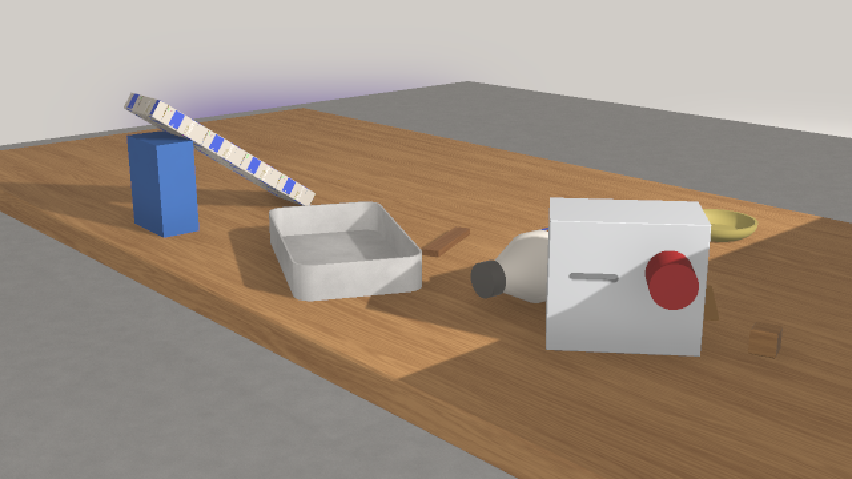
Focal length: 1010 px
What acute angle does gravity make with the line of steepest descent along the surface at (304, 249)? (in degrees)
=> 90°
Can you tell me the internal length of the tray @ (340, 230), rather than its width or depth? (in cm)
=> 19.4 centimetres
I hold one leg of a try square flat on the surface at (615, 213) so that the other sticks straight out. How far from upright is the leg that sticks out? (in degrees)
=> 0°
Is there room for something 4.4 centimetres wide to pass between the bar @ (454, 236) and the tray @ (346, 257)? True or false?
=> False
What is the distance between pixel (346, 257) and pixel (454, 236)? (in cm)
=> 12.0 centimetres
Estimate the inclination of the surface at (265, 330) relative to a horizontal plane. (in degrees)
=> 90°
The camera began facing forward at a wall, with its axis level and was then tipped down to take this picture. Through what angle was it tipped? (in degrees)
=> 17°
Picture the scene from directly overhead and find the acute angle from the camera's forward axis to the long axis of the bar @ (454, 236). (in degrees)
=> 24°
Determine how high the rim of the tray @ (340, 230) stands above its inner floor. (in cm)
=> 3.1 centimetres
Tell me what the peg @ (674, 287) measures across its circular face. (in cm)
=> 3.5 centimetres
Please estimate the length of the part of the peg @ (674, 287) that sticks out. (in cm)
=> 3.1 centimetres
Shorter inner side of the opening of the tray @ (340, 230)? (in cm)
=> 11.3 centimetres
